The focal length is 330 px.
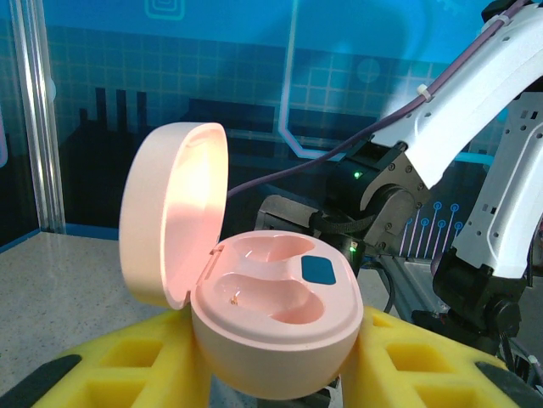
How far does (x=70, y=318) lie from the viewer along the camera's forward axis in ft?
1.472

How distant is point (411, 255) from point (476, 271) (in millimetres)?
369

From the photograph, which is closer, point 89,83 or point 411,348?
point 411,348

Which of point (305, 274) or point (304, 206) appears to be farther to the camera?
point (304, 206)

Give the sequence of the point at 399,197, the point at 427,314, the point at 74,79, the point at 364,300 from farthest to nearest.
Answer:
the point at 74,79
the point at 364,300
the point at 427,314
the point at 399,197

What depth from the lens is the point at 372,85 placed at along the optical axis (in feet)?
2.094

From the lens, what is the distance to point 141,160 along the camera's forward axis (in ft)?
0.229

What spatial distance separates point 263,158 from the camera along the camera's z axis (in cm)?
69.2

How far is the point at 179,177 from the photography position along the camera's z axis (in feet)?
0.306

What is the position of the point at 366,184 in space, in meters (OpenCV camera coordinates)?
(0.078, -0.016, 0.272)

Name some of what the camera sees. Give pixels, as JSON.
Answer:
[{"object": "pink charging case", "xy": [271, 320]}]

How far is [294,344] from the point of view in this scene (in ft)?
0.214

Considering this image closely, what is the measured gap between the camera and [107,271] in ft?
1.872

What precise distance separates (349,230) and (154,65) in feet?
1.840

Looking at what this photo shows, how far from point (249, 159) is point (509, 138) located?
45.6 centimetres

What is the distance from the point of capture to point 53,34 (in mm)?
641

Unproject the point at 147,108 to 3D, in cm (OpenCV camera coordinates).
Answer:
(-25.5, -19.5, 67.5)

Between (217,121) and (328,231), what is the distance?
18.41 inches
